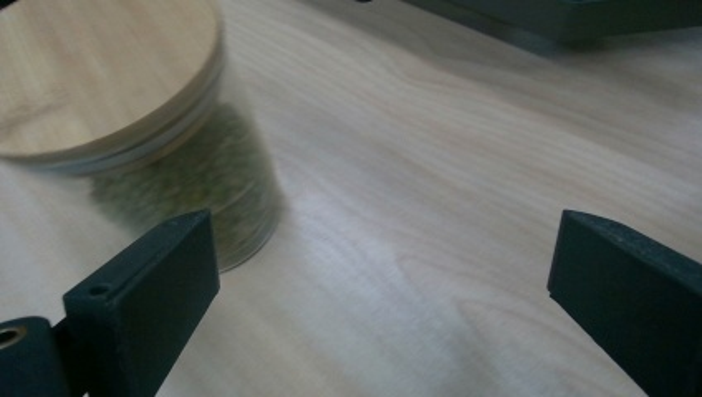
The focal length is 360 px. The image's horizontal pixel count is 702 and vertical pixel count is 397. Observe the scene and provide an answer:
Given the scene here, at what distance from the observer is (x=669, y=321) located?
6.1 centimetres

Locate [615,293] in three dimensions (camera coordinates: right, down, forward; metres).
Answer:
(0.053, 0.019, 0.071)

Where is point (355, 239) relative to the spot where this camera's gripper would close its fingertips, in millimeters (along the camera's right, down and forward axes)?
(-7, 11, 44)

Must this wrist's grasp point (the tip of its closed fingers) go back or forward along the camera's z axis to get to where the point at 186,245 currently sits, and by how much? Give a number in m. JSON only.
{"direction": "back", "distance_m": 0.037}

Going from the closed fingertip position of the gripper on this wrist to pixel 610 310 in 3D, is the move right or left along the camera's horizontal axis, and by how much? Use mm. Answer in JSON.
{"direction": "right", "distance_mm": 44}

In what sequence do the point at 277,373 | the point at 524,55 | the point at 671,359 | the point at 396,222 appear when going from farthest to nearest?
the point at 524,55 → the point at 396,222 → the point at 277,373 → the point at 671,359

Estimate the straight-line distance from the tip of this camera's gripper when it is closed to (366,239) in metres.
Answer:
0.045

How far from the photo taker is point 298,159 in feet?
0.594

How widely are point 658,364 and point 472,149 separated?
124 millimetres

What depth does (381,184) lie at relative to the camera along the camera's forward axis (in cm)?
17.0

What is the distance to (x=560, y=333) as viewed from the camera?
0.130 meters

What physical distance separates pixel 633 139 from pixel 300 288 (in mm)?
170

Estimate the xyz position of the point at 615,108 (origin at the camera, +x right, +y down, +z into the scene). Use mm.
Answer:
(134, -46, 181)

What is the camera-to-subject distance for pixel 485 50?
210 millimetres

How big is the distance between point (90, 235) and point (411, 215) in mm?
147

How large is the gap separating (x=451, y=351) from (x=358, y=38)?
0.603 ft

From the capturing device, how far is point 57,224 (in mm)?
168

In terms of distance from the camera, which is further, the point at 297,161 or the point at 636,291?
the point at 297,161

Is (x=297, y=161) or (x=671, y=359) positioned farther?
(x=297, y=161)

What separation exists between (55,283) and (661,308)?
8.03 inches

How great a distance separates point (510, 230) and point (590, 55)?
0.124 meters

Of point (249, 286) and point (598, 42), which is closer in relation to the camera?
point (249, 286)

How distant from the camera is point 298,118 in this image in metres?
0.195

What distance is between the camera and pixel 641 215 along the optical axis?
151 mm

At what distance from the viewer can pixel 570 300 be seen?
83mm

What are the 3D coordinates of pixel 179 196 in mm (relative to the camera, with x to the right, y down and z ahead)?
(-53, -1, 112)

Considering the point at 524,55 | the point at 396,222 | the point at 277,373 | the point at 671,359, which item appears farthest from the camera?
the point at 524,55
